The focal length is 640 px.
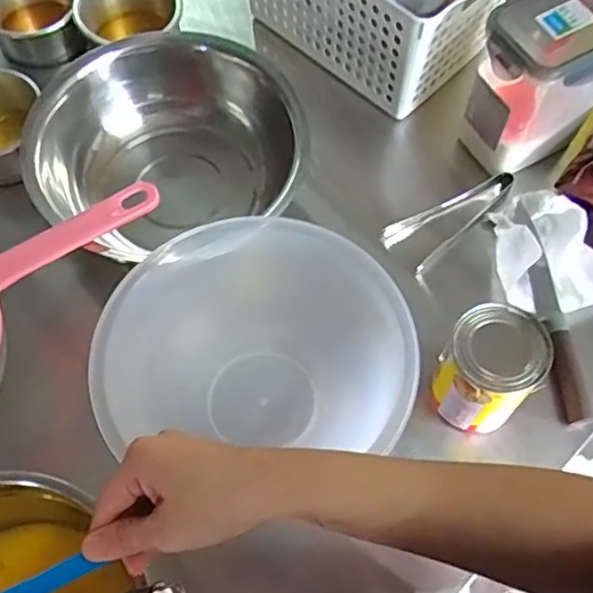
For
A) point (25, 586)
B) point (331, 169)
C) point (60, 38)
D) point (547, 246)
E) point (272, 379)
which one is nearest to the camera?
point (25, 586)

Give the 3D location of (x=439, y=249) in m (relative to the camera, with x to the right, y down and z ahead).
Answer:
(0.139, -0.044, 0.635)

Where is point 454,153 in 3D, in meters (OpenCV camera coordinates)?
(0.178, -0.159, 0.743)

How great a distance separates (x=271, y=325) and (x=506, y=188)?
0.29 meters

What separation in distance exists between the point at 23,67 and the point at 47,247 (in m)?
0.33

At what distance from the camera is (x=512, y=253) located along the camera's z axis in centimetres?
61.8

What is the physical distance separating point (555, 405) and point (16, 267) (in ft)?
1.56

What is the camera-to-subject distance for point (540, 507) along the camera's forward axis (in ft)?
1.06

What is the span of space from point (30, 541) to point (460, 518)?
1.108ft

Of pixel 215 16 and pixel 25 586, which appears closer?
pixel 25 586

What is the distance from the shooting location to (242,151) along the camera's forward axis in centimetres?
68.1

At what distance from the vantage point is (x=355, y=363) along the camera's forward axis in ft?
1.80

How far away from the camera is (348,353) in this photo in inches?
21.66

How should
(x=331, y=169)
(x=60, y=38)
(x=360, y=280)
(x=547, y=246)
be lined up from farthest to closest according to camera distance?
1. (x=331, y=169)
2. (x=60, y=38)
3. (x=547, y=246)
4. (x=360, y=280)

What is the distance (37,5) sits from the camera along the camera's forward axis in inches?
30.18

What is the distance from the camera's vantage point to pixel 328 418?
550 mm

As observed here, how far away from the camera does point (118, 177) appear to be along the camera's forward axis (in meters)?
0.66

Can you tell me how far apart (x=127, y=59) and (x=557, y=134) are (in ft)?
1.42

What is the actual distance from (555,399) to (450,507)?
275mm

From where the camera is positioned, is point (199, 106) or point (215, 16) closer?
point (199, 106)

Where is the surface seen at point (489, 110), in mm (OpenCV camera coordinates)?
(186, -178, 641)

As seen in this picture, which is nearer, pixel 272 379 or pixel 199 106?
pixel 272 379

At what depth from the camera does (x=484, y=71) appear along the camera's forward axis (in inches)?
24.18
